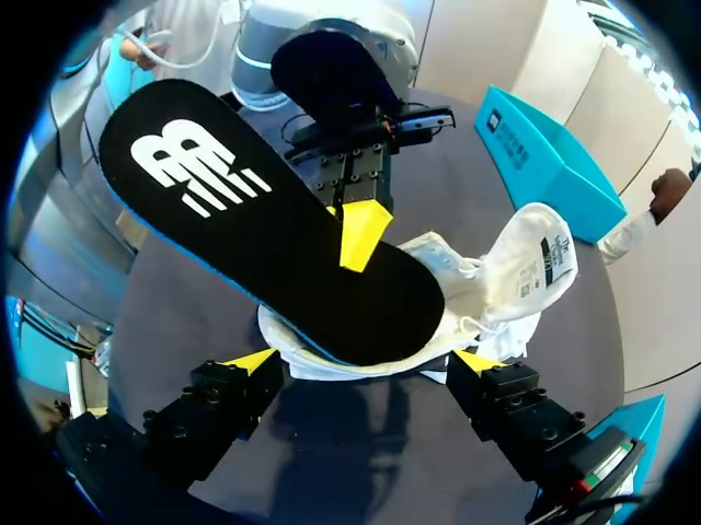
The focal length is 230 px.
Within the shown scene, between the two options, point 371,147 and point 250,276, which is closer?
point 250,276

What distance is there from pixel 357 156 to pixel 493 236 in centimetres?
27.0

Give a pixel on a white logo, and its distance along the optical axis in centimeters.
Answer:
(190,159), 5.6 centimeters

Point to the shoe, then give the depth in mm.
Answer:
[516,273], 143 mm

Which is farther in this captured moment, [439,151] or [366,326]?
[439,151]

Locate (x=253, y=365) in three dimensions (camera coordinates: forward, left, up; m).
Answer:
(0.087, 0.050, -0.043)

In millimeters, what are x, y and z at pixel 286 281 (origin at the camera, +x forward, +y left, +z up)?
(95, 34, -5)

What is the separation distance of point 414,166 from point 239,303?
343 mm

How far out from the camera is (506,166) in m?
0.376

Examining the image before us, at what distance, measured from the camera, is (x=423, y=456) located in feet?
0.575

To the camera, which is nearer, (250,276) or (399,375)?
(250,276)

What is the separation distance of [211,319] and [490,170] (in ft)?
1.788

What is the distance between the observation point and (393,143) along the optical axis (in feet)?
0.465

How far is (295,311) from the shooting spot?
0.101m

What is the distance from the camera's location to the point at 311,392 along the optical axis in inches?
7.85

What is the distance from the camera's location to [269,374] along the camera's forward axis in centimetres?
9.9

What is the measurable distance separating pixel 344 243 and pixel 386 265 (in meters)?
0.041

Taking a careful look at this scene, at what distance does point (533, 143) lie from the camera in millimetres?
282

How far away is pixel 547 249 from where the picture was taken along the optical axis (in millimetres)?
117
